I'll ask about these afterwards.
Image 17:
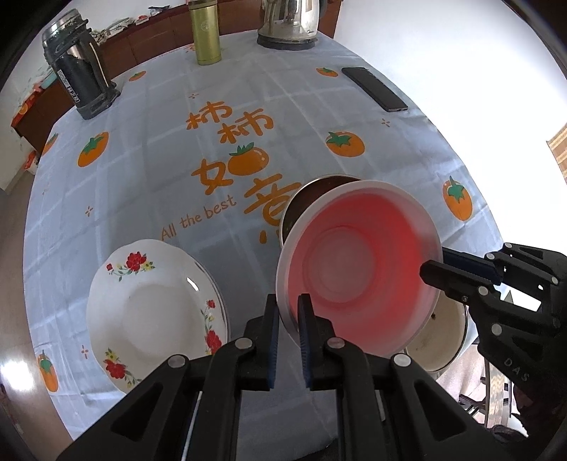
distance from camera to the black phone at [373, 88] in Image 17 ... 35 centimetres
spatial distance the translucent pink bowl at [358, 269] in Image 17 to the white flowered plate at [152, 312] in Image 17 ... 21 centimetres
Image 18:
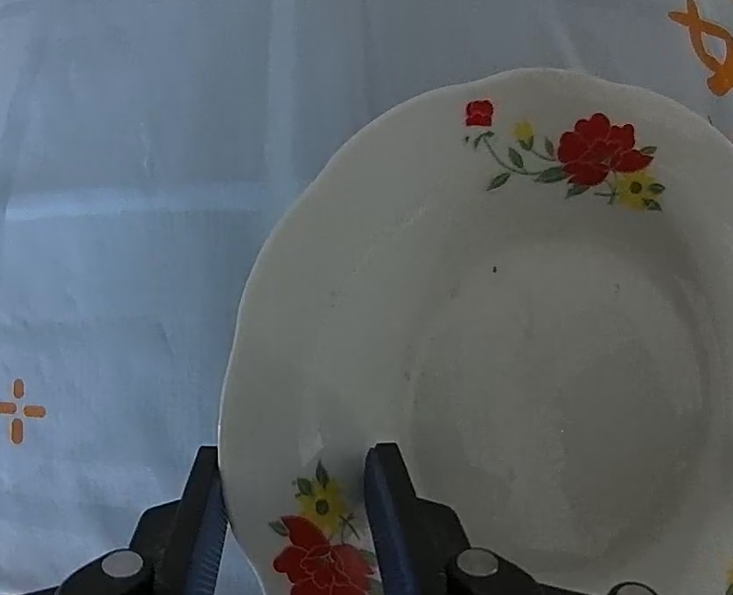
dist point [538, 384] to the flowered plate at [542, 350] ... 1 centimetre
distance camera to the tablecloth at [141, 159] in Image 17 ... 27 centimetres
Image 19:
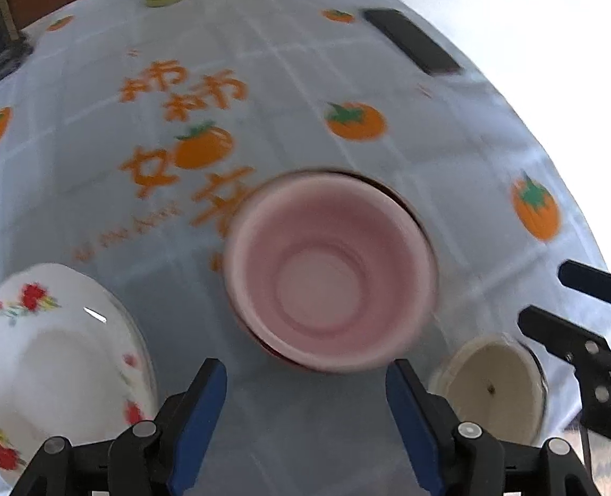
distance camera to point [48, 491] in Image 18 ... 14 centimetres
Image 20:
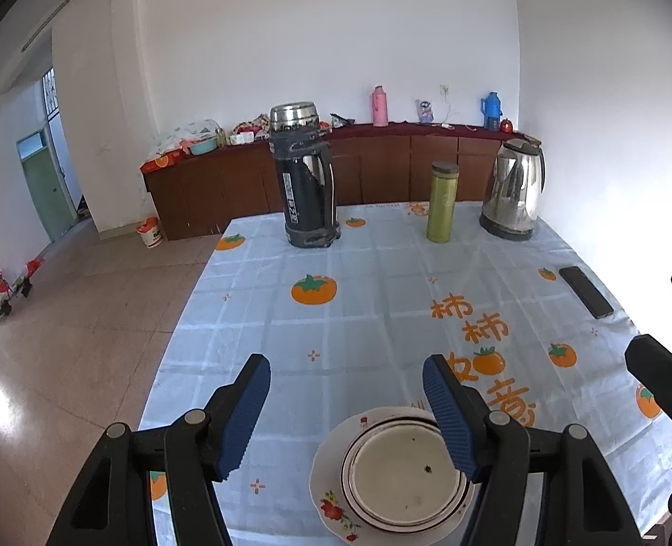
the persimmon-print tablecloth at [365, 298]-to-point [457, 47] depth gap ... 131 centimetres
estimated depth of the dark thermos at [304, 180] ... 59 centimetres
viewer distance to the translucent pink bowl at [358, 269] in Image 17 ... 17 centimetres
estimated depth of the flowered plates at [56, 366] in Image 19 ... 18 centimetres
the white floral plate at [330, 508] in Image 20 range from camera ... 23 centimetres
